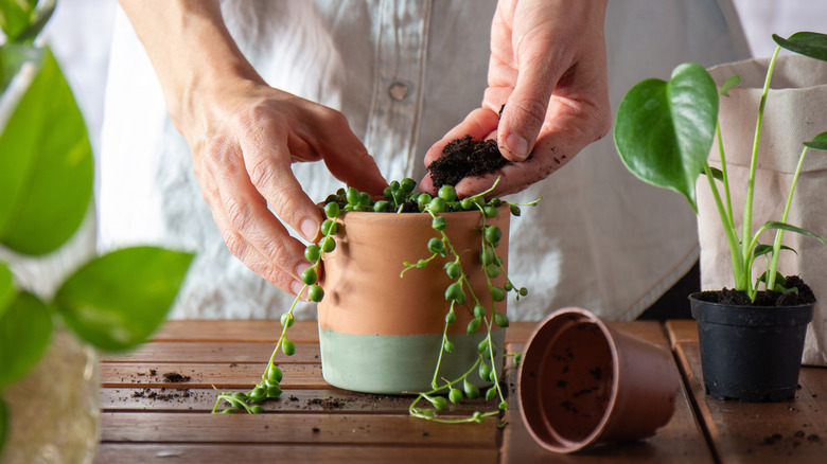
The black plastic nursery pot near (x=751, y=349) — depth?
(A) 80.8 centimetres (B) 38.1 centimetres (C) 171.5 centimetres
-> A
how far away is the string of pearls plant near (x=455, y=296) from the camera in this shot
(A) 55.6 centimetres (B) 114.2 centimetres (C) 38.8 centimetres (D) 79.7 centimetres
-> D
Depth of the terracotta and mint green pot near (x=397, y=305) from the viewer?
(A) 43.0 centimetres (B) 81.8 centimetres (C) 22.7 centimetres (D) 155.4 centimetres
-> B
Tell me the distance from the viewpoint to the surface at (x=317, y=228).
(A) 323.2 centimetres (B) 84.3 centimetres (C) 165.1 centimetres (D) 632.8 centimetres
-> B
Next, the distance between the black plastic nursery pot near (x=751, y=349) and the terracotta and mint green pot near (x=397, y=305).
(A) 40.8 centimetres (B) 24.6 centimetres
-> B
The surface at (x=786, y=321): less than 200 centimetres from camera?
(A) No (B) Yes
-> B
